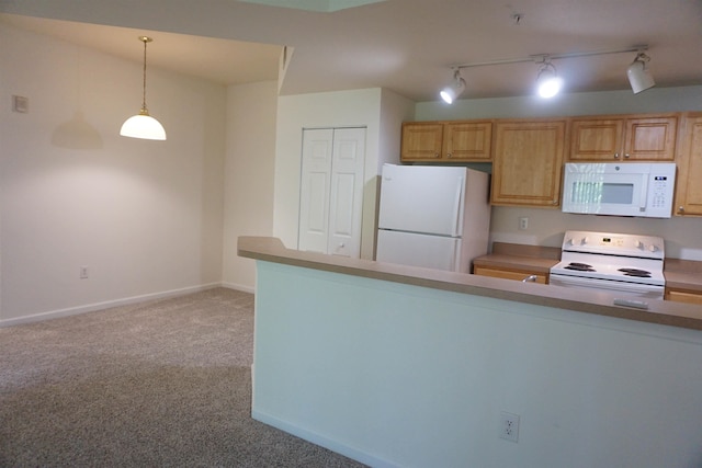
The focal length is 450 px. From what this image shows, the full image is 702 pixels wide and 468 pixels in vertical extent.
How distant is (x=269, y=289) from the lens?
97.4 inches

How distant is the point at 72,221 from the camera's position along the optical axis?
14.1 feet

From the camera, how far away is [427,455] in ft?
6.64

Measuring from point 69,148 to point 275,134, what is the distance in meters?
2.04

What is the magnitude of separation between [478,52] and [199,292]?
13.9ft

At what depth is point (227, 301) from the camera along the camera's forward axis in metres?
5.11

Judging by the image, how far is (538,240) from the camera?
3992 mm

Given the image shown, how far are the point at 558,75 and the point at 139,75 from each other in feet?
13.3

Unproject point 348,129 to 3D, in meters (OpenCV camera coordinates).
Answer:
(-0.03, -0.98, 4.18)

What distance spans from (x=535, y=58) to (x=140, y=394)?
132 inches

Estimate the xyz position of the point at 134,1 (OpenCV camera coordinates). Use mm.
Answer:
(-1187, -1274, 2447)

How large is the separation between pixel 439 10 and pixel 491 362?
67.3 inches

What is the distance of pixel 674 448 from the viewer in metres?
1.57

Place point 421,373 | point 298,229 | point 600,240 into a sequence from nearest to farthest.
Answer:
1. point 421,373
2. point 600,240
3. point 298,229

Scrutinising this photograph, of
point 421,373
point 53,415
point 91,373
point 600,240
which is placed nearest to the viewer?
point 421,373

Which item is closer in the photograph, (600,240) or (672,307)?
(672,307)

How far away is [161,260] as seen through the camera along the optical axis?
5.14 m

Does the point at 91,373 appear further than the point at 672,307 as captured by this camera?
Yes

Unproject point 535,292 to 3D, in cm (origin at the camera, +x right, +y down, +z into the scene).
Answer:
(72, 23, 174)

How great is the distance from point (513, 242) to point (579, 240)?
54 cm

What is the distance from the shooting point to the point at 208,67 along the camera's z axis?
15.5 feet

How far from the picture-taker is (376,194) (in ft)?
13.4
